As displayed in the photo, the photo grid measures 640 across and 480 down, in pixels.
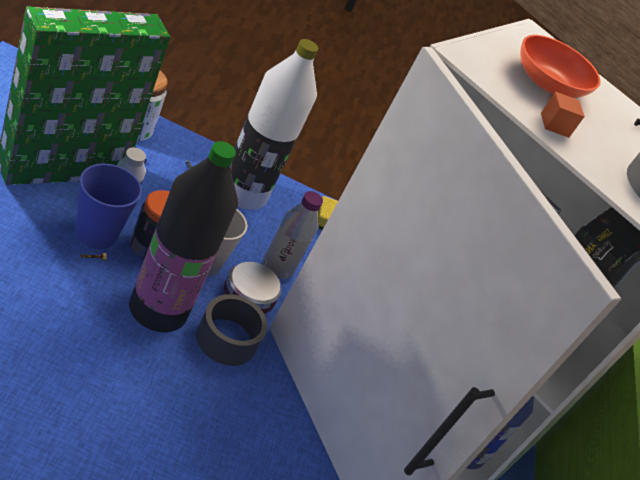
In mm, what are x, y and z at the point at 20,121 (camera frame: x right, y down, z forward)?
(-425, -168, 1278)

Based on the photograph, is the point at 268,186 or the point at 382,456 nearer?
the point at 382,456

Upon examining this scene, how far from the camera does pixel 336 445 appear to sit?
1.217m

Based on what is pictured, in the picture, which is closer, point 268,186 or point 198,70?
point 268,186

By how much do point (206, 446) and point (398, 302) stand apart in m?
0.323

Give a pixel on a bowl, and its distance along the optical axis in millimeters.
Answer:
[558, 66], 1105 millimeters

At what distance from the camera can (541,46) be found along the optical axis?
43.29 inches

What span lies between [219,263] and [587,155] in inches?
23.50

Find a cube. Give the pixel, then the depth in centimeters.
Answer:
[562,114], 98.3 centimeters

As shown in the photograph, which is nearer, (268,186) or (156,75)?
(156,75)

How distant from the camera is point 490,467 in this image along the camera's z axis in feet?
4.357

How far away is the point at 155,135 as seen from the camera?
1572 mm

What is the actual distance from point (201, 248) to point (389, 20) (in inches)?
115.49

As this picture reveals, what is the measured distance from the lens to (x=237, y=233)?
137.2 cm

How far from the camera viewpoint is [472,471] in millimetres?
1310

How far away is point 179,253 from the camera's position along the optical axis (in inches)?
46.05

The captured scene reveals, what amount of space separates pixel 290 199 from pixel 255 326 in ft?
1.119

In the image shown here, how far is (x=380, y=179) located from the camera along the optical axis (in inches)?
43.45

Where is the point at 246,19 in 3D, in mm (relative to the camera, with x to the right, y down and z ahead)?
(-281, -844, 3449)
